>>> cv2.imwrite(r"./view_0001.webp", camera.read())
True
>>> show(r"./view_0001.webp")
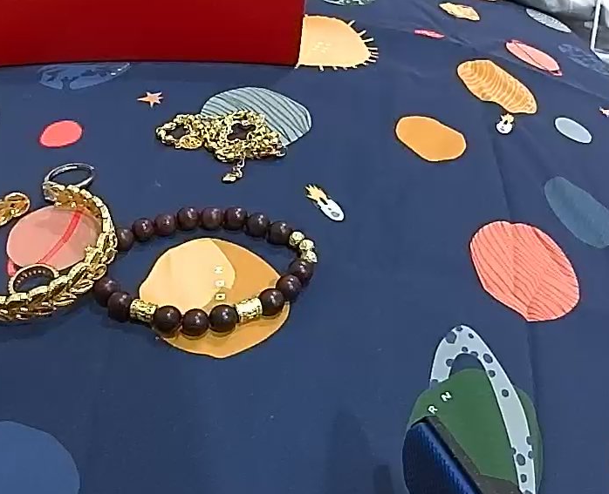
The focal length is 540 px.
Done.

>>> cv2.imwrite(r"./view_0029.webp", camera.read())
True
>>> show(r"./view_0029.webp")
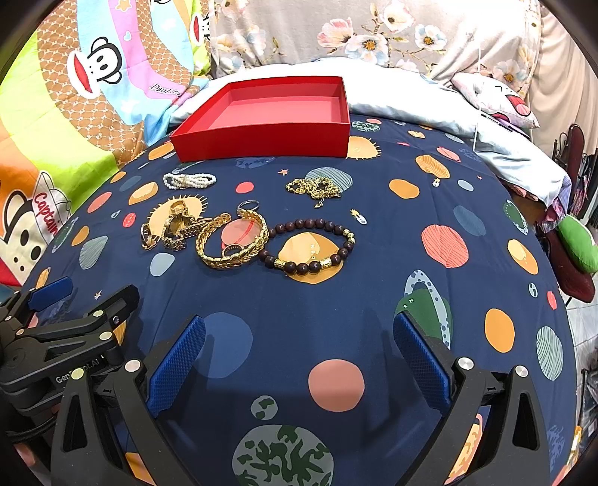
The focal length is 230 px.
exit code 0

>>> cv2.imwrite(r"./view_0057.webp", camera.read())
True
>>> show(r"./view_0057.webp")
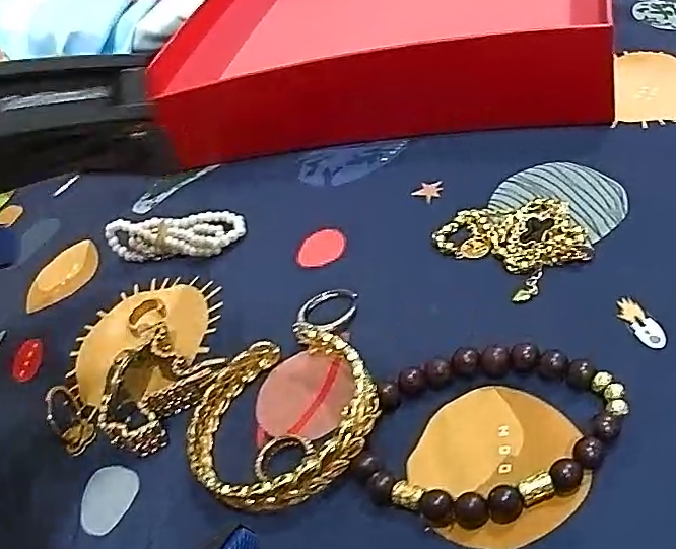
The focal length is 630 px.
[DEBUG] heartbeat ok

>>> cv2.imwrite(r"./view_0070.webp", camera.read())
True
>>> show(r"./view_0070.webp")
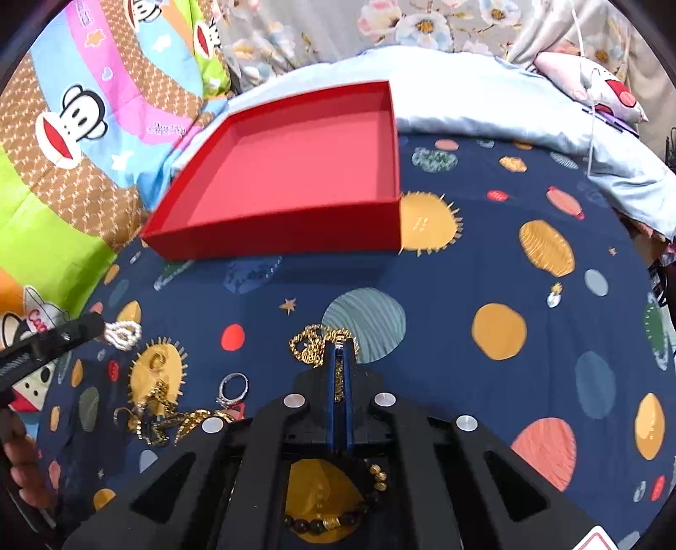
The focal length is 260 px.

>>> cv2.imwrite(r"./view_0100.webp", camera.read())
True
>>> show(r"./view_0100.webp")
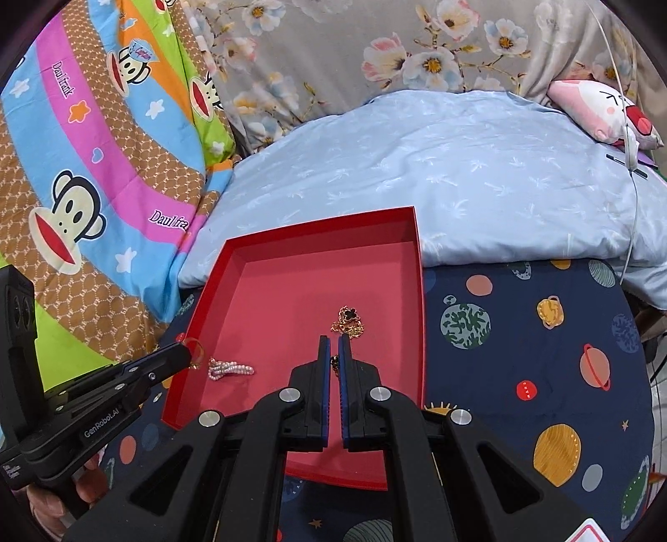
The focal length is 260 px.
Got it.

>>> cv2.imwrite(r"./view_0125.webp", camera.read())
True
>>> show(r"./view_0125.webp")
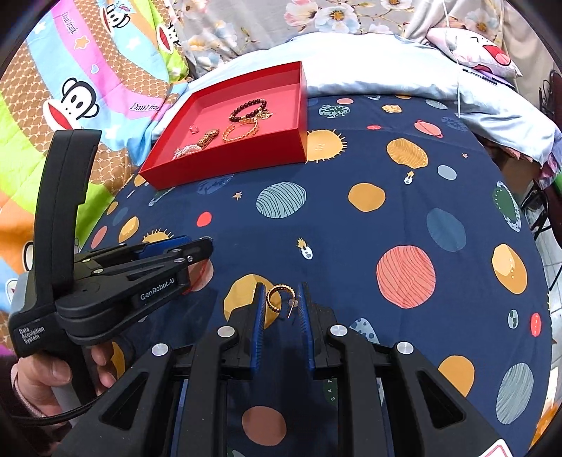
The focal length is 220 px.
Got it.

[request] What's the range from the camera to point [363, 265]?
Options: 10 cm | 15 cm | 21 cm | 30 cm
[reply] 15 cm
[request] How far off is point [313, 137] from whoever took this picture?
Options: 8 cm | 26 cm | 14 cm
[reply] 26 cm
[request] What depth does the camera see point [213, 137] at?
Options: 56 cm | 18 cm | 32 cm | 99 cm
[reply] 32 cm
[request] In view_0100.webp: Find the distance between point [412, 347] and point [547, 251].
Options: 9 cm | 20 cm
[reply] 20 cm
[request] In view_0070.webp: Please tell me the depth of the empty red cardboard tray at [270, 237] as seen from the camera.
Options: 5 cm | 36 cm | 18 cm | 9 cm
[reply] 18 cm
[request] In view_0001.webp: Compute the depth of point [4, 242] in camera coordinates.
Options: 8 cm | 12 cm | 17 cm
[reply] 17 cm
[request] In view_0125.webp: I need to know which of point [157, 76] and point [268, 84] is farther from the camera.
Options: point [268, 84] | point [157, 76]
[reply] point [157, 76]
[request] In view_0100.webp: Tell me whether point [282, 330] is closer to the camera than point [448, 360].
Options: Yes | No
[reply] No
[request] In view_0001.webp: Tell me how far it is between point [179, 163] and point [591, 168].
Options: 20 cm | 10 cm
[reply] 20 cm
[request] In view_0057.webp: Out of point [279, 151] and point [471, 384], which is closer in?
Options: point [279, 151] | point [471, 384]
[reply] point [471, 384]
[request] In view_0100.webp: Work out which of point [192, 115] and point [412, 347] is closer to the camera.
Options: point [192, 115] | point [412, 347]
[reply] point [412, 347]
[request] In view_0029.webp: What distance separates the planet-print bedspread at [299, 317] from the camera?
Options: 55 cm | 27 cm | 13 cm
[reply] 13 cm
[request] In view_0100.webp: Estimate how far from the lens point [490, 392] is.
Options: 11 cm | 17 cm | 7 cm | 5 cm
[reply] 17 cm
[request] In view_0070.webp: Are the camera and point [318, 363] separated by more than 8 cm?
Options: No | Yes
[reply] Yes
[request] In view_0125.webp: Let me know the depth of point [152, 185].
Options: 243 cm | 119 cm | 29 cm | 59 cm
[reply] 29 cm
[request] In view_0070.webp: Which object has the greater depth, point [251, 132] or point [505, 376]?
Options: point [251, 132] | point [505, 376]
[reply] point [251, 132]
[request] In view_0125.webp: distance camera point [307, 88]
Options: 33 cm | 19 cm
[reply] 33 cm
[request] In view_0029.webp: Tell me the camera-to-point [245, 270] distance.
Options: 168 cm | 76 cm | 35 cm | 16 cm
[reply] 16 cm
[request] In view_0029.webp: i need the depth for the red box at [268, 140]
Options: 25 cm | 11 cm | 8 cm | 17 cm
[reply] 25 cm
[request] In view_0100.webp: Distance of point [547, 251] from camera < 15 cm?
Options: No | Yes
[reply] No
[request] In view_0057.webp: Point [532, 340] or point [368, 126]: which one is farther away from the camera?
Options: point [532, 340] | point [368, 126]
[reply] point [368, 126]
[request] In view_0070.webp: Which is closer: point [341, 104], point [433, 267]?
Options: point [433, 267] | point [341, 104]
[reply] point [433, 267]
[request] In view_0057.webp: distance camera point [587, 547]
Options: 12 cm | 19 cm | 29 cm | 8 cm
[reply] 12 cm
